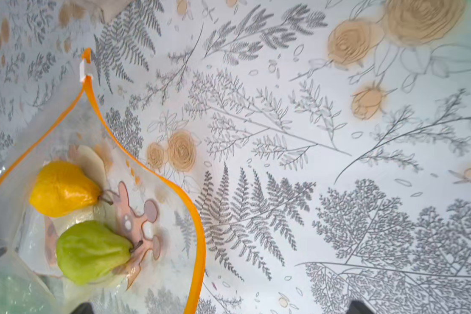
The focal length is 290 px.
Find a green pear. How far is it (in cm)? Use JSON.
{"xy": [91, 250], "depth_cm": 32.7}
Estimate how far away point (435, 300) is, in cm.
17.7
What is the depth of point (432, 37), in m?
0.165
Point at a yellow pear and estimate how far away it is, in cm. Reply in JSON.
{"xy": [63, 188], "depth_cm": 35.5}
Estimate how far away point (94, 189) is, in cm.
37.2
